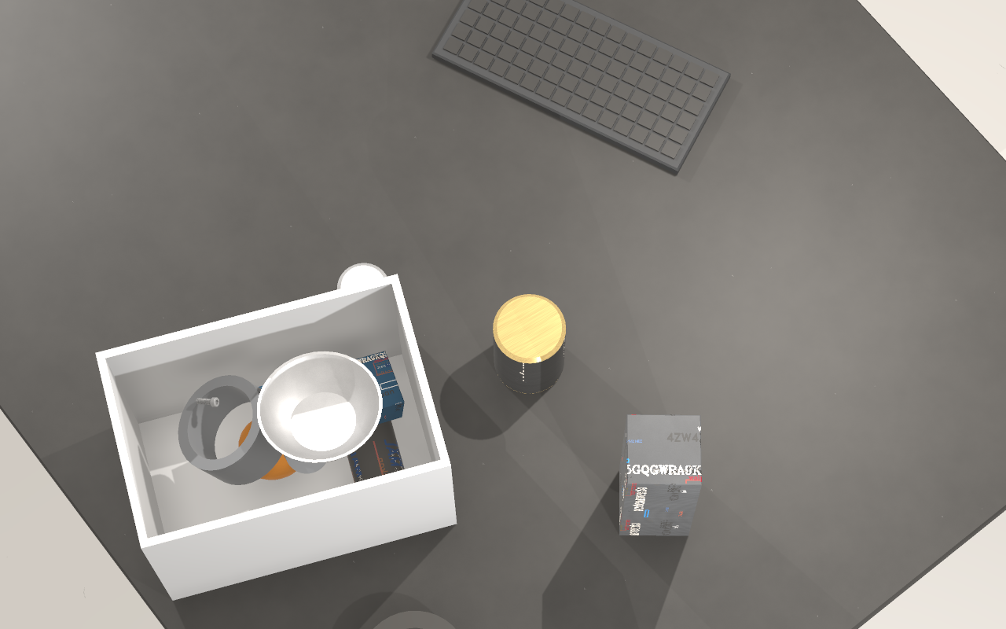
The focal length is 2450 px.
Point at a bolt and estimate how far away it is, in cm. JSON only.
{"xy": [208, 402], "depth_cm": 240.6}
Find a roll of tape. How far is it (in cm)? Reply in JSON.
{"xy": [207, 424], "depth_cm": 244.1}
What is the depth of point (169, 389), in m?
2.486
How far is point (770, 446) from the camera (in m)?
2.548
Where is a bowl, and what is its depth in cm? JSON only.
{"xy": [319, 406], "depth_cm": 240.2}
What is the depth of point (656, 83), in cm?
267.1
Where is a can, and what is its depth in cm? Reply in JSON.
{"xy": [529, 343], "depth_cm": 247.1}
